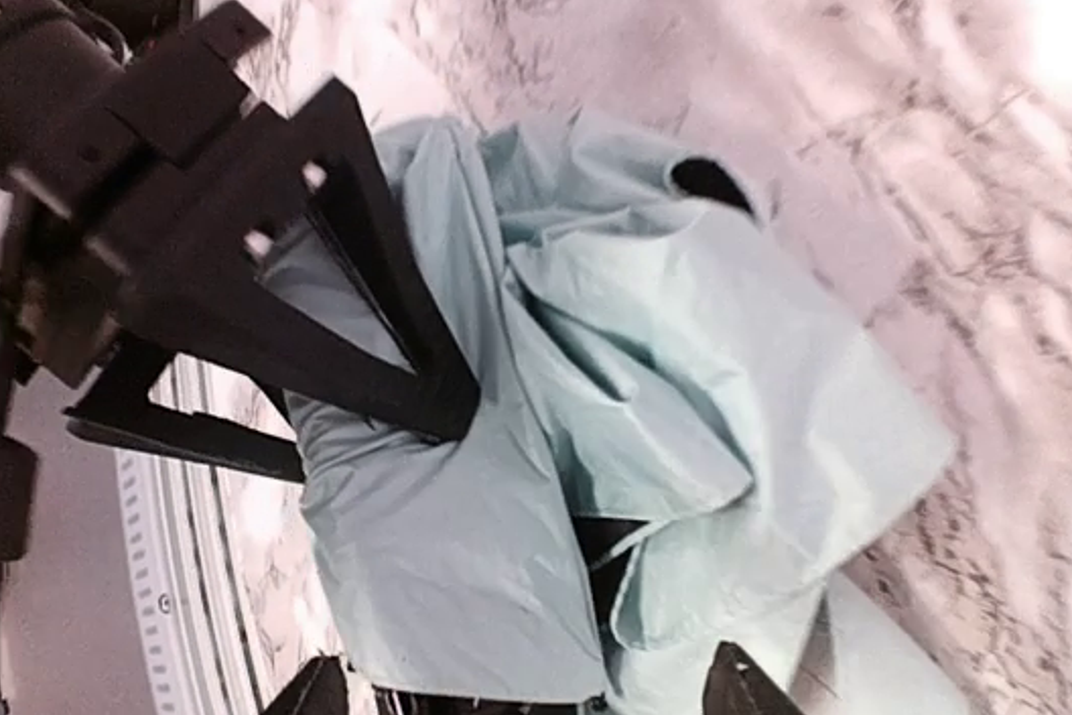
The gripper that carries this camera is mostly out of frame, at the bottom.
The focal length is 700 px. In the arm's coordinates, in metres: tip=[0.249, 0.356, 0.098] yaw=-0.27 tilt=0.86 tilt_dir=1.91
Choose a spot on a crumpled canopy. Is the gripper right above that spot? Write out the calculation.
Crumpled canopy: pixel (555, 423)
Going straight down, the gripper lands at: (660, 628)
Error right in the picture ≈ -0.017 m
Error up in the picture ≈ 0.044 m
Picture right, in the arm's axes = (cos(yaw), sin(yaw)) = (cos(-0.27), sin(-0.27)) = (0.964, -0.267)
Picture up, in the arm's axes = (-sin(yaw), cos(yaw)) = (0.267, 0.964)
Move = error right × picture right + error up × picture up = -0.017 × (0.964, -0.267) + 0.044 × (0.267, 0.964) = (-0.005, 0.047) m
New position = tip + move = (0.249, 0.356) + (-0.005, 0.047) = (0.244, 0.403) m
Distance to move = √((-0.005)² + 0.047²) = 0.047 m
Lined up (within 0.02 m)? 0.047 ≥ 0.02, so no
